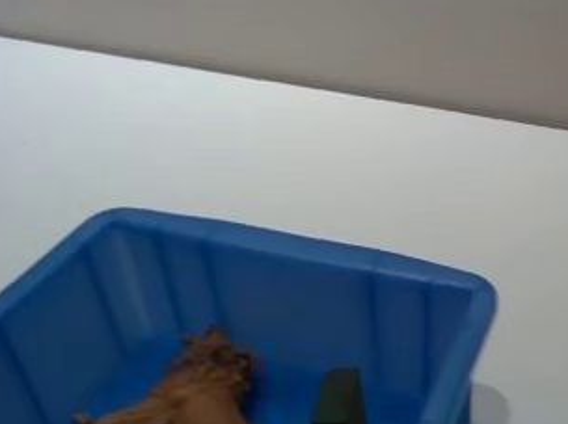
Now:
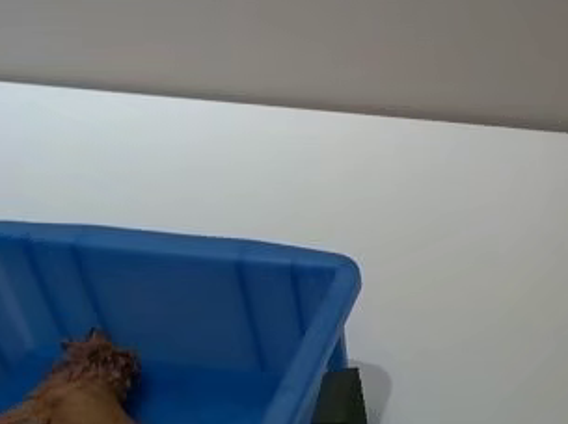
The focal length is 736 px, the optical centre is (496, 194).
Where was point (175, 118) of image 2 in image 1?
[288, 106]
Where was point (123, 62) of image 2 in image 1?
[239, 46]
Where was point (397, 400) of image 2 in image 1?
out of view
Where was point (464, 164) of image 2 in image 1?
out of view
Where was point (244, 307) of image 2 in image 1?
[371, 319]
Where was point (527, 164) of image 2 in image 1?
out of view
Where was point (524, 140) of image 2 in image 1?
out of view
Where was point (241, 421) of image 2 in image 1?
out of view
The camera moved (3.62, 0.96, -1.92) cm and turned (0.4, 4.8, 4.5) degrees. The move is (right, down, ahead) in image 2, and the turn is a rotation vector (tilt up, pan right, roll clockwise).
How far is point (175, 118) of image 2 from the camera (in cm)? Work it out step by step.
In image 1: (288, 106)
Lens distortion: small
Corrected for the turn = (288, 106) rotated by (-0.4, -4.8, -4.5) degrees = (214, 128)
Disparity in x = 214 - 175 = 39 px
Pixels from centre = 214 - 496 = -282 px
Depth = (focal length * move right - pixels from centre * move ahead) / disparity = (736 * 3.62 - (-282) * (-1.92)) / 39 = (2664.32 - 541.44) / 39 = 2122.88 / 39 = 54.4 cm
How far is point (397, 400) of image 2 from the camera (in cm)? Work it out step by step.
In image 1: out of view, so can't triangulate
Depth by eye ≈ 33.5 cm
